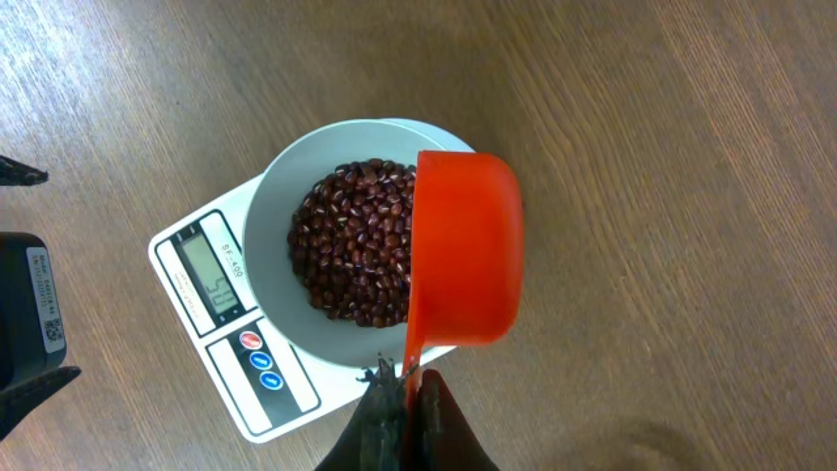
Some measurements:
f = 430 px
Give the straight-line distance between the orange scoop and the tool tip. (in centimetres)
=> Approximately 2.9 centimetres.
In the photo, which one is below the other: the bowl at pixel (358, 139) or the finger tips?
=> The finger tips appear below the bowl at pixel (358, 139) in the photo.
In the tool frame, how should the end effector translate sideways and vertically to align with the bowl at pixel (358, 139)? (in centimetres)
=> Move the gripper 3.0 centimetres to the left and 2.5 centimetres up.
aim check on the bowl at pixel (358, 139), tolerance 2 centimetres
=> no
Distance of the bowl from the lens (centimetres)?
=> That's 22.0 centimetres.
